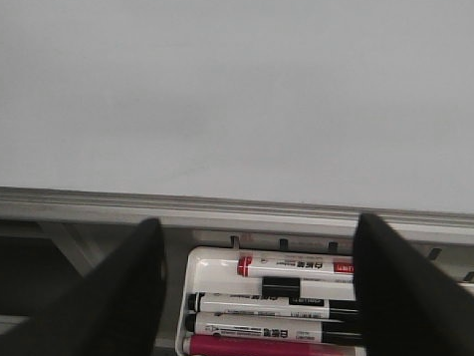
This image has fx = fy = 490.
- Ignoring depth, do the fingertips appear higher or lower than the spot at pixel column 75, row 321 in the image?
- Higher.
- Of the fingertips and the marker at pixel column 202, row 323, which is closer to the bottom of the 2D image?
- The marker at pixel column 202, row 323.
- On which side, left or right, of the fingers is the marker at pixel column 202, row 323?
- Left.
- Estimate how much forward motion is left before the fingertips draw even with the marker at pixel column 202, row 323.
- 20.5cm.
